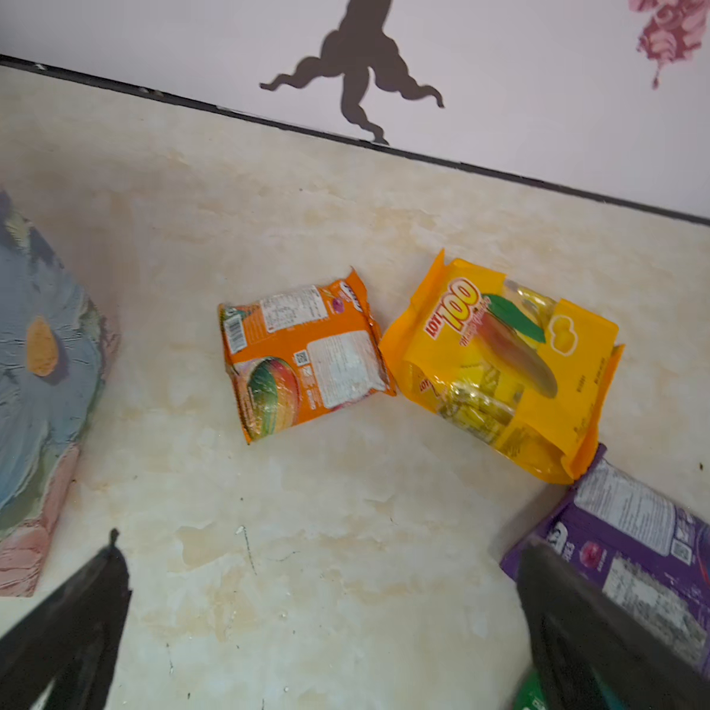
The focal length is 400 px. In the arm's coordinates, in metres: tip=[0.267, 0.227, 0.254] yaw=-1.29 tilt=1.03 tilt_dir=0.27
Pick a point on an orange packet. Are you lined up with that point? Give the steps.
Orange packet: pixel (303, 357)
Where the gripper would land, going straight down: (311, 593)
Offset right in the picture ≈ -0.009 m
Offset up in the picture ≈ 0.169 m
Picture right, in the arm's axes = (cos(yaw), sin(yaw)) = (cos(-1.29), sin(-1.29)) = (0.277, -0.961)
Picture up, in the arm's axes = (-sin(yaw), cos(yaw)) = (0.961, 0.277)
Move = offset right × picture right + offset up × picture up = -0.009 × (0.277, -0.961) + 0.169 × (0.961, 0.277) = (0.160, 0.055) m
Goal = tip + move = (0.267, 0.227) + (0.160, 0.055) = (0.427, 0.282) m
Length of the move = √(0.160² + 0.055²) = 0.169 m
Lined up (within 0.02 m)? 0.169 ≥ 0.02, so no
